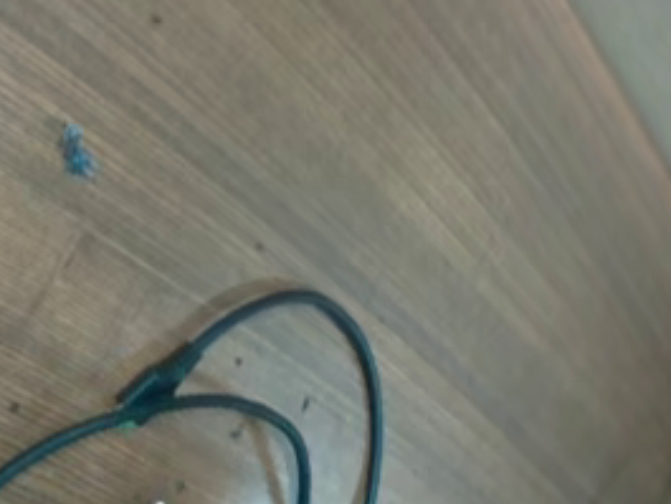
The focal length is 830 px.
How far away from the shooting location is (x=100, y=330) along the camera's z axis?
0.985 feet

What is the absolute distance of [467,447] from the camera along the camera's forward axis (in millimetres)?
469

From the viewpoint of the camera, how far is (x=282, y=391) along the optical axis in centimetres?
36.9

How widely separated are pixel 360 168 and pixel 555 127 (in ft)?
0.539

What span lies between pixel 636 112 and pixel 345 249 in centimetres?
27.6

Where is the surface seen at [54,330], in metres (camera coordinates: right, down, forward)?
(-0.103, 0.028, 0.287)

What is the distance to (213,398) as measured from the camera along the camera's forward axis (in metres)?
0.339

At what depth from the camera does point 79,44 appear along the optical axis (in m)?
0.291

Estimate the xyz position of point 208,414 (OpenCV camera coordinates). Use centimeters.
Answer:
(-5.4, 6.8, 33.9)

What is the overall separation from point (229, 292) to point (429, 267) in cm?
13.0

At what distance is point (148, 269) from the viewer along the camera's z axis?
31.5 centimetres

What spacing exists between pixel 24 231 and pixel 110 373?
0.212 ft

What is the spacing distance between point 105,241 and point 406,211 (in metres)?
0.171

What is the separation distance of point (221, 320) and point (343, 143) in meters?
0.104

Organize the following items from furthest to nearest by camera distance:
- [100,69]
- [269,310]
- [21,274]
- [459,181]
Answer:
1. [459,181]
2. [269,310]
3. [100,69]
4. [21,274]

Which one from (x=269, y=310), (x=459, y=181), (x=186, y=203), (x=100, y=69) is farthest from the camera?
(x=459, y=181)

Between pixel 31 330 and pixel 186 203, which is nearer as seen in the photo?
pixel 31 330

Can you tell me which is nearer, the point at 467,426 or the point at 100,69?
the point at 100,69

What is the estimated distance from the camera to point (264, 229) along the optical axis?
0.357m

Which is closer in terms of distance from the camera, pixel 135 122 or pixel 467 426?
pixel 135 122

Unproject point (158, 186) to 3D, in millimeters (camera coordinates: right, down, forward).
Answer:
(-70, -26, 317)

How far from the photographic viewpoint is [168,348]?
1.060ft

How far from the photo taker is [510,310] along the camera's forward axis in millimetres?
491
